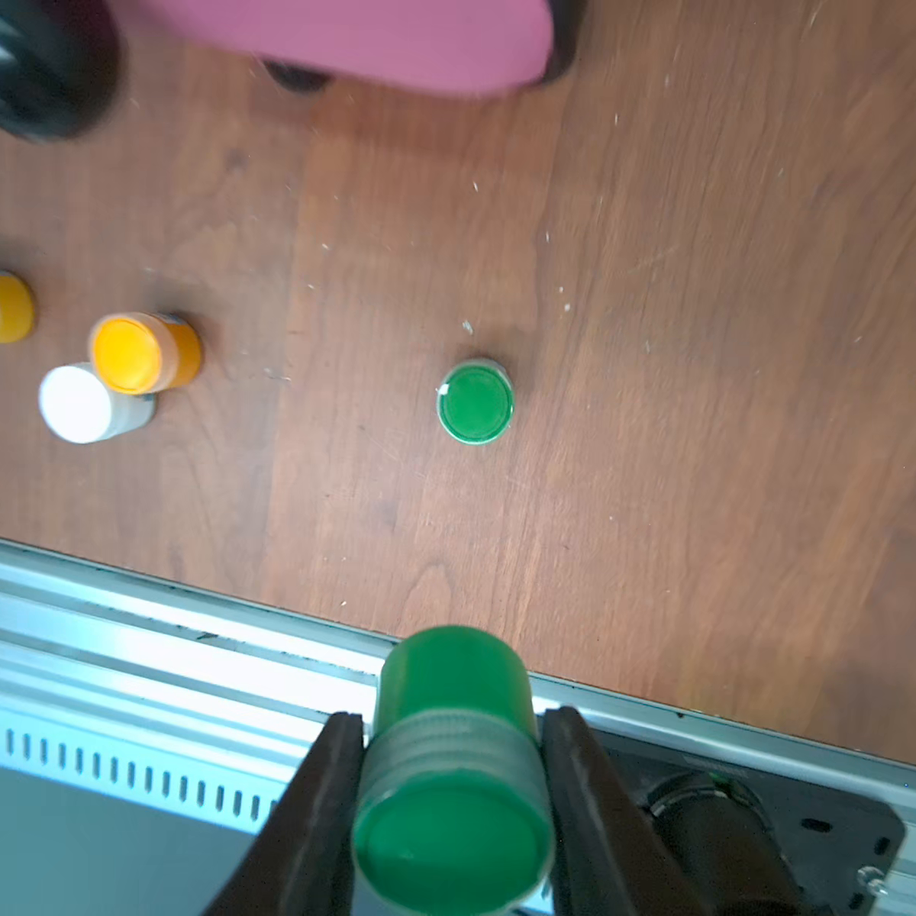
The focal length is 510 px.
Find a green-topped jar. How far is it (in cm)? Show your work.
Location: (453, 849)
Edge pixels: (362, 770), (543, 770)
Size in the image = 543 - 362 = 181 px
True size ≈ 2.6 cm
Distance = focal length × true size / size in the image = 510 × 2.6 / 181 = 7.3 cm
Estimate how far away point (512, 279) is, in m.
0.24
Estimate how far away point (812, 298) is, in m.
0.23
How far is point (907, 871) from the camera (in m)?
0.28
